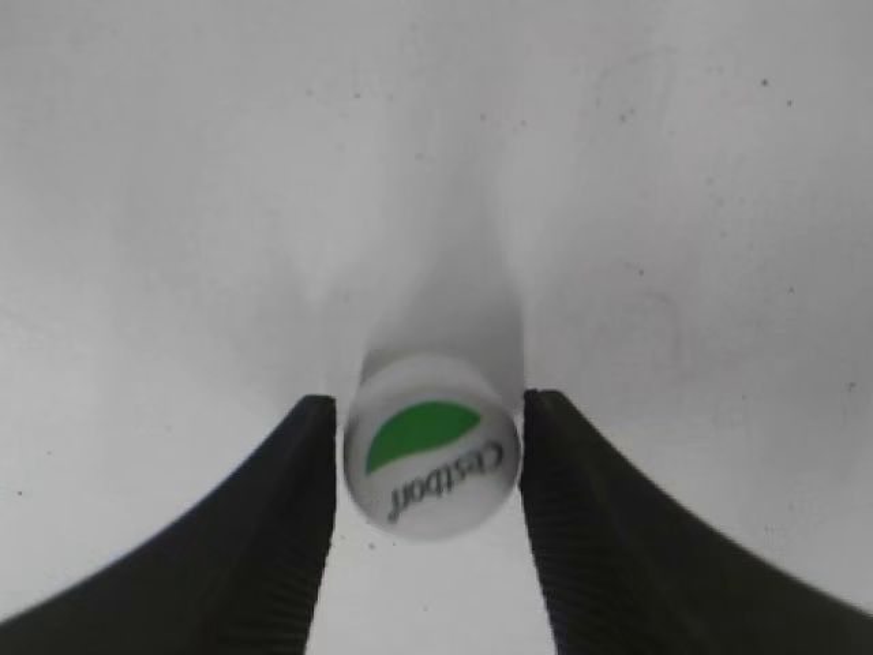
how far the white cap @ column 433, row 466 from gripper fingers 1.1cm
